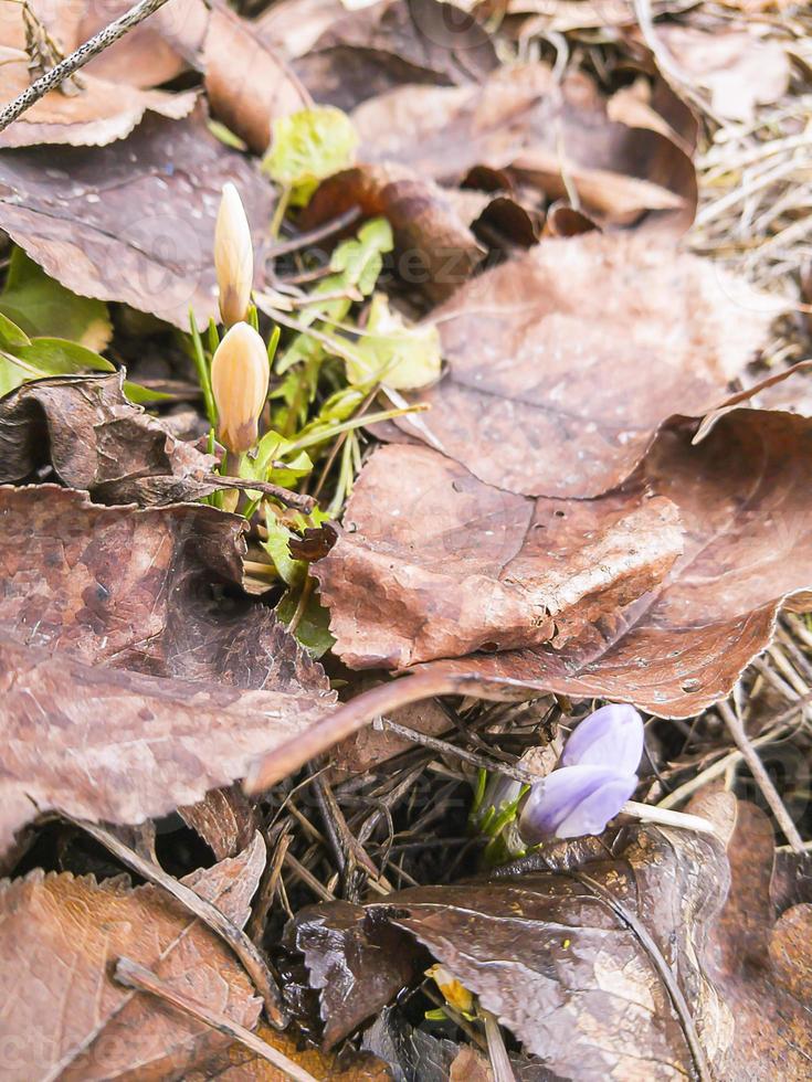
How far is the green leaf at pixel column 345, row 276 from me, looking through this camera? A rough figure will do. The camera sees the green leaf at pixel column 345, row 276 at a depth of 29 cm.
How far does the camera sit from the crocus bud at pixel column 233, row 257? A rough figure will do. From where the picture was taken, the crocus bud at pixel column 233, row 257 is about 23 cm away.
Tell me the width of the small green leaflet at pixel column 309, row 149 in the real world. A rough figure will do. In reality, the small green leaflet at pixel column 309, row 149 is 2 cm wide.
